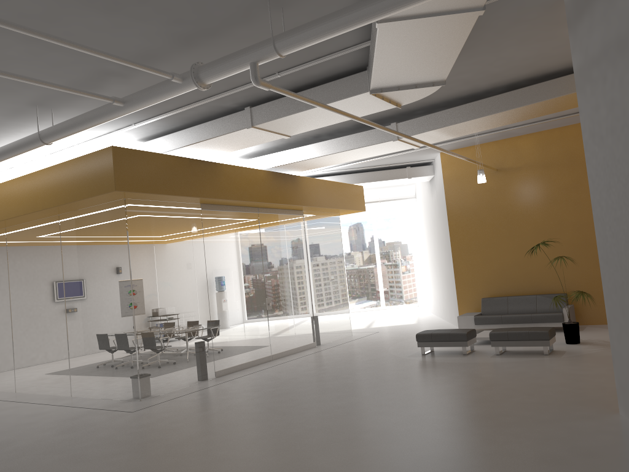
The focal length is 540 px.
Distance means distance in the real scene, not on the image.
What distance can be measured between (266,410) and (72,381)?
14.5 feet

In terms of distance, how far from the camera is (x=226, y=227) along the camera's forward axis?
429 inches

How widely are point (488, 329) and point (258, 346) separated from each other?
18.3ft

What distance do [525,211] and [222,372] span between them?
7.83 meters

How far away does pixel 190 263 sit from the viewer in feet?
32.7

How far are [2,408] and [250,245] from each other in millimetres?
5287

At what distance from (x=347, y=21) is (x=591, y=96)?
264 cm

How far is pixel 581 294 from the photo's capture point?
9713 mm

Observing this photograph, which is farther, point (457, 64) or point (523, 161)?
point (523, 161)

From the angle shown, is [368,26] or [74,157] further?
[74,157]

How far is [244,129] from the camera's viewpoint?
8582 mm

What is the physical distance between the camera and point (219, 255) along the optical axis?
1064 centimetres

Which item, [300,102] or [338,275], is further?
[338,275]

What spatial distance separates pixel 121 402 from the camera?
8.75 meters

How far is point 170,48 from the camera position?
629cm

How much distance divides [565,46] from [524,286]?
22.2 ft

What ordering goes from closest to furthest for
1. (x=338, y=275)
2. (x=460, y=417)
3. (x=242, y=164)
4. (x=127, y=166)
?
(x=460, y=417) → (x=127, y=166) → (x=242, y=164) → (x=338, y=275)

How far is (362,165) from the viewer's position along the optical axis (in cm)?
1462

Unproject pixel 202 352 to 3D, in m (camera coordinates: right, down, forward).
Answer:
(-2.05, 2.13, 9.95)

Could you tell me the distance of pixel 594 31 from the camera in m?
5.35

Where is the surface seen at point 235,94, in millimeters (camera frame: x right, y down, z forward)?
(-1171, -2092, 8082)

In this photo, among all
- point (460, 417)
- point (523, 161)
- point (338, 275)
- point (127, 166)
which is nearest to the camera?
point (460, 417)

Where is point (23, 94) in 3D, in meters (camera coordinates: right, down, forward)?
(-3.87, -1.88, 7.22)
